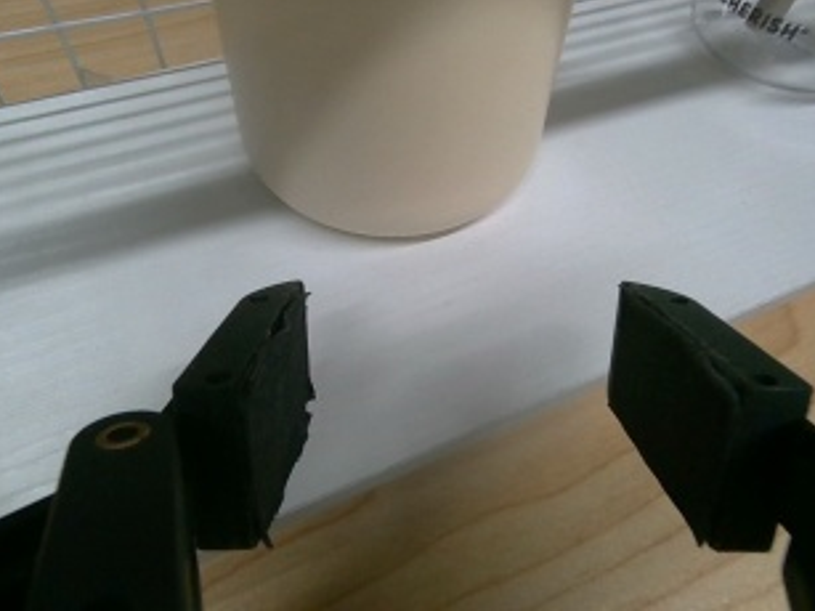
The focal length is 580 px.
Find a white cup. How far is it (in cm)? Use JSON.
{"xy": [394, 65], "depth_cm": 11.3}
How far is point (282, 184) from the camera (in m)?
0.149
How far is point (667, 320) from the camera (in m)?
0.084
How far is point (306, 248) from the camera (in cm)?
15.3
